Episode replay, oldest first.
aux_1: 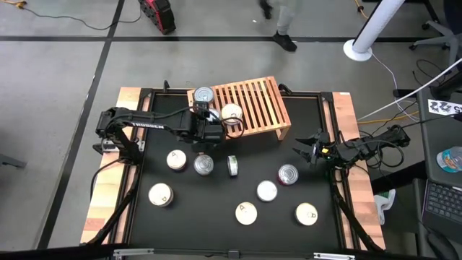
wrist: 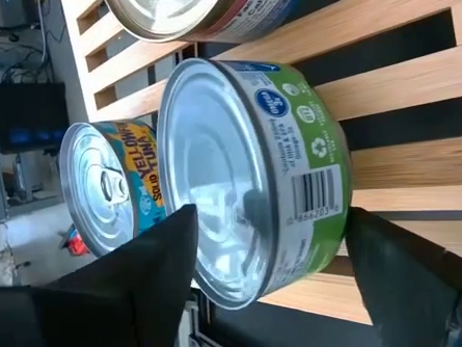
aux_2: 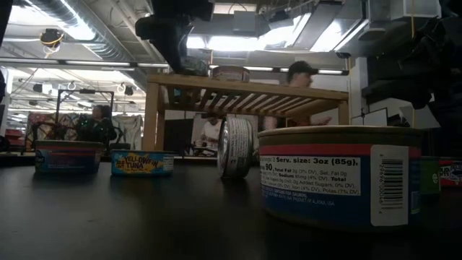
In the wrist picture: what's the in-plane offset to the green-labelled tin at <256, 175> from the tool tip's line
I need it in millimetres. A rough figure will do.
left by 6 mm and up by 20 mm

